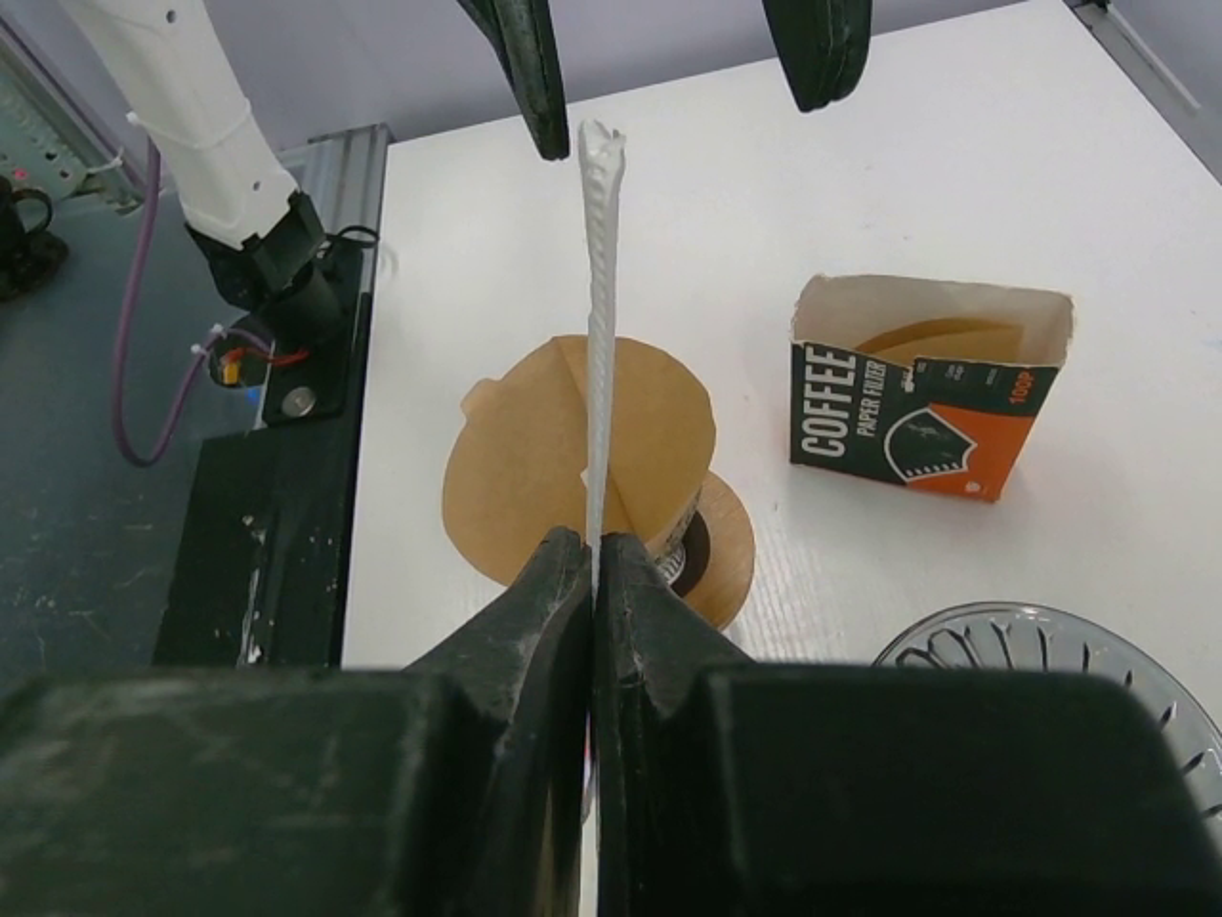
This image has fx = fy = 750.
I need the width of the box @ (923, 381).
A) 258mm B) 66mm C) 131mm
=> C) 131mm
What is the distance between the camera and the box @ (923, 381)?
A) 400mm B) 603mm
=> A) 400mm
